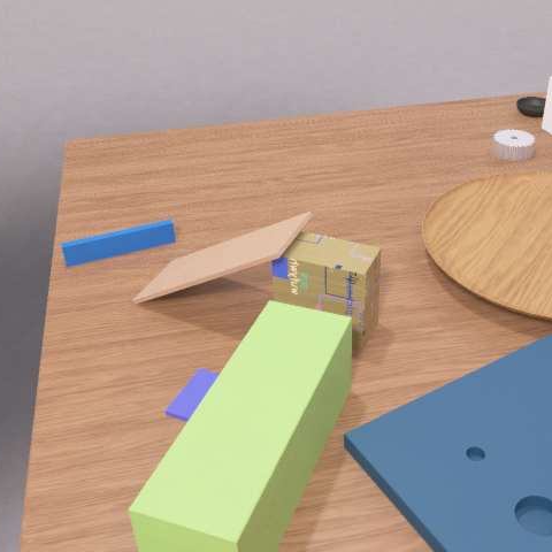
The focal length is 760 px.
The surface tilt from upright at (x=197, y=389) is 90°.
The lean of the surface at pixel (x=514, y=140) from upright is 89°.
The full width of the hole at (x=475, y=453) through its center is 0.5 inches.
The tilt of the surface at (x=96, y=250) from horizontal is 90°.
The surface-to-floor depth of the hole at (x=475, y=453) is 0.3 inches.
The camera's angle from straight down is 55°.
